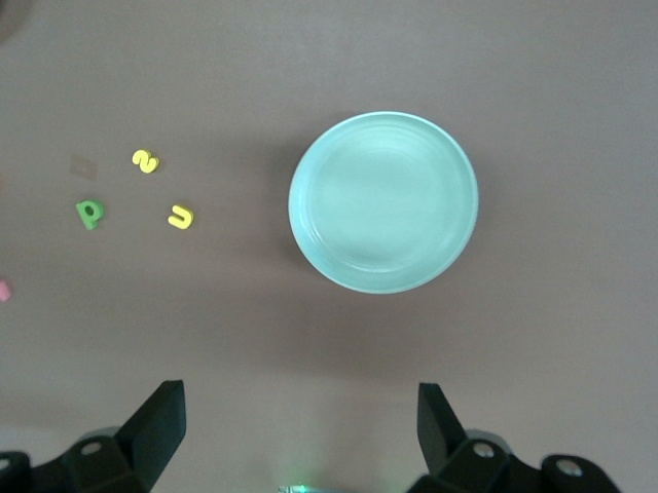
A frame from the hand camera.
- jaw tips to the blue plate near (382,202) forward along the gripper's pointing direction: 28.9 cm
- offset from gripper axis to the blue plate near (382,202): 7.1 cm right; 7.7 cm up
